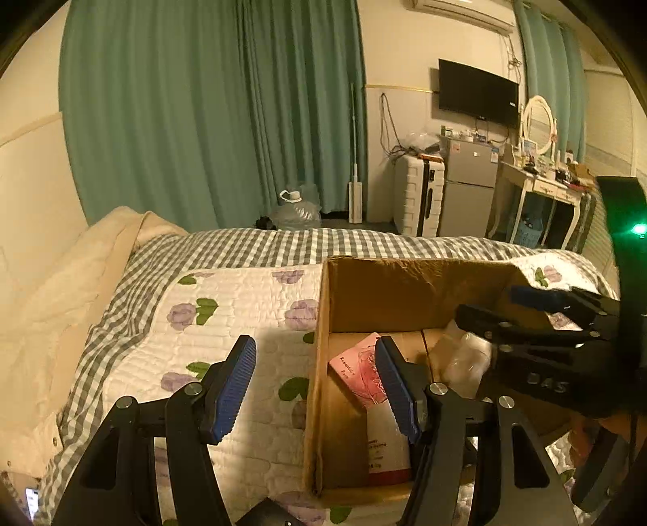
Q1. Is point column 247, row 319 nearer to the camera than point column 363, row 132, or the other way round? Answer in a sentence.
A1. From the camera's viewpoint, the closer of point column 363, row 132 and point column 247, row 319 is point column 247, row 319.

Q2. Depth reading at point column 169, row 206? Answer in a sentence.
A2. The picture puts point column 169, row 206 at a depth of 103.0 centimeters.

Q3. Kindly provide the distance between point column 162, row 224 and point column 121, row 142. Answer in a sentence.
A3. As the crow flies, point column 162, row 224 to point column 121, row 142 is 56.1 centimeters.

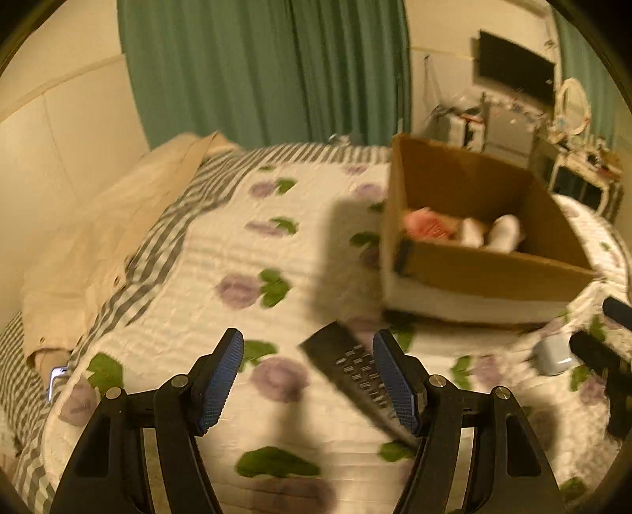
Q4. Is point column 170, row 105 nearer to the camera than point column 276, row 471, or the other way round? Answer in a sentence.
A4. From the camera's viewpoint, the closer of point column 276, row 471 and point column 170, row 105 is point column 276, row 471.

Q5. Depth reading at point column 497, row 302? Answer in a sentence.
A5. The picture puts point column 497, row 302 at a depth of 14.9 centimeters.

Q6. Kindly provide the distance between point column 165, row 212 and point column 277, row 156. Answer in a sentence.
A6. As the crow flies, point column 165, row 212 to point column 277, row 156 is 24.4 centimeters.

